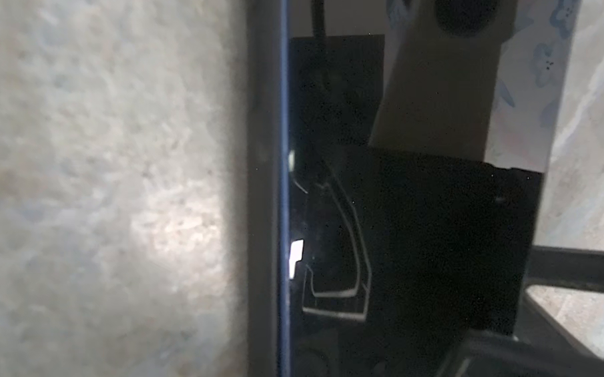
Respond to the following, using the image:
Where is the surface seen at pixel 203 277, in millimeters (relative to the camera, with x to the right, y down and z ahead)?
(-19, 16, 84)

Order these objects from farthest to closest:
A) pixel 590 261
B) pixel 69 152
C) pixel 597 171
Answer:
pixel 597 171
pixel 590 261
pixel 69 152

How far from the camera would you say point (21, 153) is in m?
0.060

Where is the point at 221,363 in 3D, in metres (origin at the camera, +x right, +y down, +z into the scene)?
(-0.017, 0.034, 0.093)

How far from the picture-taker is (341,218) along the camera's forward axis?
0.300ft

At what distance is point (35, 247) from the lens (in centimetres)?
6.5

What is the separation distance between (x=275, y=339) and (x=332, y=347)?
0.048 ft

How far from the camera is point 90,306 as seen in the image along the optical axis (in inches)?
2.86

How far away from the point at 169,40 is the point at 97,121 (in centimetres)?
1.6

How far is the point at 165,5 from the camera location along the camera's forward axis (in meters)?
0.065

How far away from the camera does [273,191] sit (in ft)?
0.273

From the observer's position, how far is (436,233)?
0.105m

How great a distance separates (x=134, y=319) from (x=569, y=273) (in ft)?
0.357

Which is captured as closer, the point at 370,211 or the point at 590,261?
the point at 370,211

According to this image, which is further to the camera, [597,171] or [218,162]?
[597,171]

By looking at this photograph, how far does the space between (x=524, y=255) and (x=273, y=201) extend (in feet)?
0.238

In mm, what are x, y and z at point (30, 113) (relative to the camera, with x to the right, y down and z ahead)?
(-37, -9, 60)

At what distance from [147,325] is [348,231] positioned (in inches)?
1.66

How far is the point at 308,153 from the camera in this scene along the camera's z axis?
0.084 meters

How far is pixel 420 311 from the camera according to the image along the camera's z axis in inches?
4.27

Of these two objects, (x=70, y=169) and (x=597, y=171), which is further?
(x=597, y=171)

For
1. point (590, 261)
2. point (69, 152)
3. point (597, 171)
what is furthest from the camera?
point (597, 171)

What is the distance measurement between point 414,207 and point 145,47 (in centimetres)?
6.3
